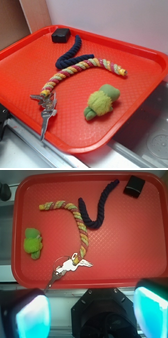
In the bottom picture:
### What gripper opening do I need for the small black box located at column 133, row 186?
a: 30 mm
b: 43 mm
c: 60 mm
b

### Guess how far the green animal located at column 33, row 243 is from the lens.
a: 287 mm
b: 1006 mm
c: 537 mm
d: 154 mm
a

